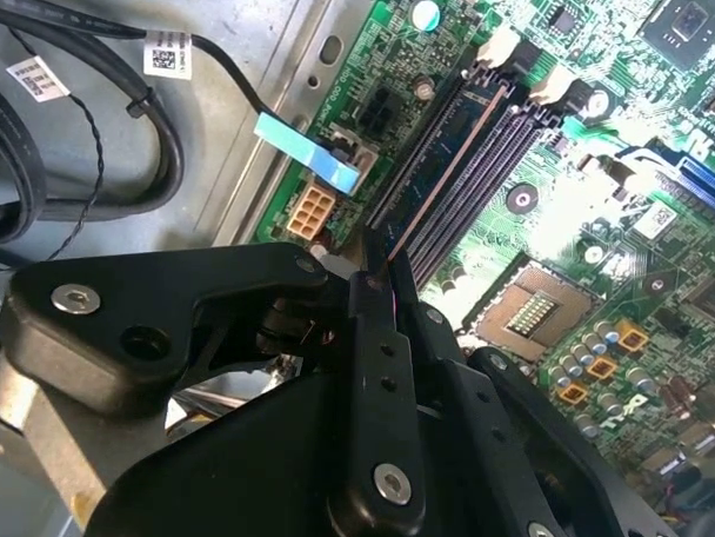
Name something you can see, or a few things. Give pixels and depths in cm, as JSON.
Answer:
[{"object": "ram", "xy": [450, 147], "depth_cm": 15.6}]

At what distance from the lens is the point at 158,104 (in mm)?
157

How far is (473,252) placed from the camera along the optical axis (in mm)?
182

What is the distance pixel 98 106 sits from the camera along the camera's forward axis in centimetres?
16.3

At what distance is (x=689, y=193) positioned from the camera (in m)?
0.172

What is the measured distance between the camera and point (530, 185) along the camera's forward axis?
0.169 meters

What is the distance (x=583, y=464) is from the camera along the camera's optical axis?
0.089 meters

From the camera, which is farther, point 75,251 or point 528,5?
point 75,251

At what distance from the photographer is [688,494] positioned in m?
0.217

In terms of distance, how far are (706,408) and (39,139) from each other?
31.3 centimetres

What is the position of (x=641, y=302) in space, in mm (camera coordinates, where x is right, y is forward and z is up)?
(121, 196, -14)

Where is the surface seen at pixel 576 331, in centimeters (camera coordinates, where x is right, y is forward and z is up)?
(9.7, 20.3, -2.8)

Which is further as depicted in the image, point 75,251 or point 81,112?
point 75,251

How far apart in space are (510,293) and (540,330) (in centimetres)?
2.5

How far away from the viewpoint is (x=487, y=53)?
131 mm

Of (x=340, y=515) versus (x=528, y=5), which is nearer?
(x=340, y=515)

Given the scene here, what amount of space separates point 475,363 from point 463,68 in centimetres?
9.3

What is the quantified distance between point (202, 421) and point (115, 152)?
0.420ft
